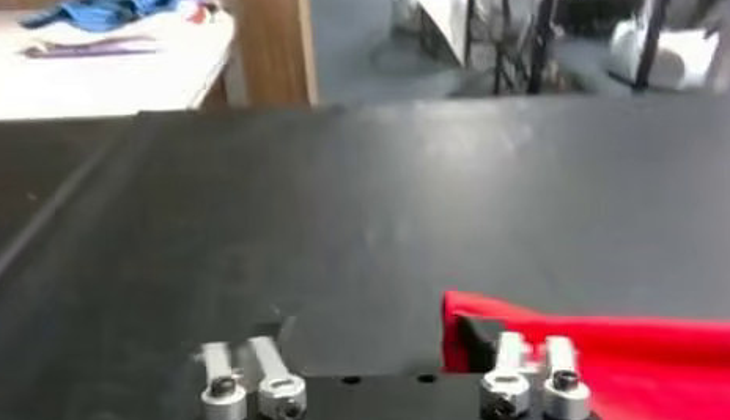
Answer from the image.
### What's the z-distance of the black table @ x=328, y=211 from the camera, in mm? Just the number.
372

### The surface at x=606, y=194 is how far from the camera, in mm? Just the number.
385

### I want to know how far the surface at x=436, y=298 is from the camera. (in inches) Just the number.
11.6

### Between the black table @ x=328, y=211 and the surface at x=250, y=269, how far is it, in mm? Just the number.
77

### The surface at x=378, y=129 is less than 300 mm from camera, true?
No.

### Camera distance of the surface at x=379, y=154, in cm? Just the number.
44.3

